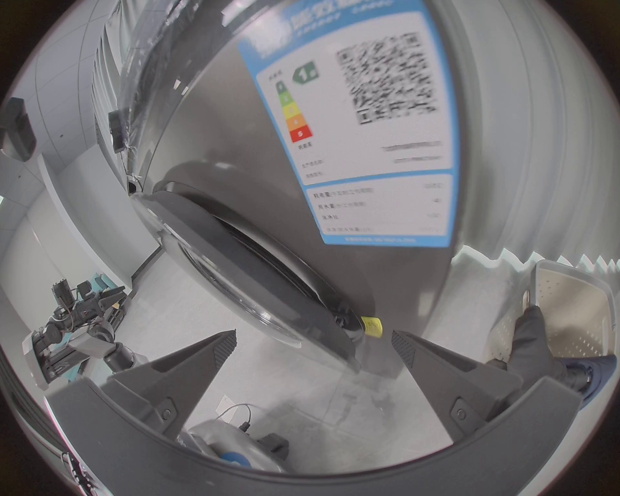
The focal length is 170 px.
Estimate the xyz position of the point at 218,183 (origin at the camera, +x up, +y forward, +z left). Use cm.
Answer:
(4.1, 9.6, 5.9)

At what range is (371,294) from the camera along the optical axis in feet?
0.354

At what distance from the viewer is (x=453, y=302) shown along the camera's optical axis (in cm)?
52.0

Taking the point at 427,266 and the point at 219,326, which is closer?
the point at 427,266

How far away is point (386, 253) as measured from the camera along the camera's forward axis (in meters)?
0.077

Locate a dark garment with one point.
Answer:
(532, 342)

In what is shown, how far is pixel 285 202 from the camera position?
0.083 metres

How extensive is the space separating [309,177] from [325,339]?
0.111 meters

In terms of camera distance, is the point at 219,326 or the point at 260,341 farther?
the point at 219,326

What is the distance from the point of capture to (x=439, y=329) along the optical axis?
18.79 inches

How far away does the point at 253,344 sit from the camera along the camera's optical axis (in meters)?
0.714

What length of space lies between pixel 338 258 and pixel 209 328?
1125 mm

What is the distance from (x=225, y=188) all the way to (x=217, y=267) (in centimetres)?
4.9

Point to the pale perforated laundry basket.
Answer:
(574, 310)

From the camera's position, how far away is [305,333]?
0.105m

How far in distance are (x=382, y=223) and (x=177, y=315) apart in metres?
1.459

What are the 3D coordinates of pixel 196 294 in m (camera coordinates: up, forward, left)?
(-0.374, 1.138, 0.887)

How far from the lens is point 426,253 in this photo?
0.066 m

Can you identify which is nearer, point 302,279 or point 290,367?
point 302,279
